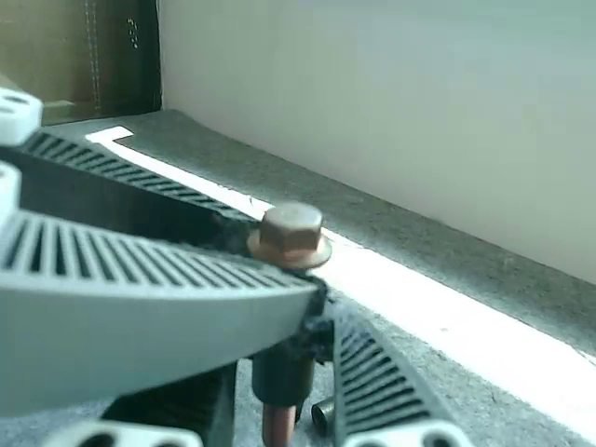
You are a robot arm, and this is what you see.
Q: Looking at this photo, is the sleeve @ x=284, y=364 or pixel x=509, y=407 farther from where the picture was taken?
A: Farther: pixel x=509, y=407
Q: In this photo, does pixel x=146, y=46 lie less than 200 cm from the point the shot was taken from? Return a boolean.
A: True
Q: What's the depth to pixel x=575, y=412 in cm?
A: Roughly 27.1 cm.
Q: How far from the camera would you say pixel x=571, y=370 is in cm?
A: Depth: 30.4 cm.
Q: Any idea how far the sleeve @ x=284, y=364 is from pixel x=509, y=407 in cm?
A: Around 22.2 cm.
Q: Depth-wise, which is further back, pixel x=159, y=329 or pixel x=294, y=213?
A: Pixel x=294, y=213 lies farther out.
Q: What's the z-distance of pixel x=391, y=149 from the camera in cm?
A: 50.4 cm from the camera.
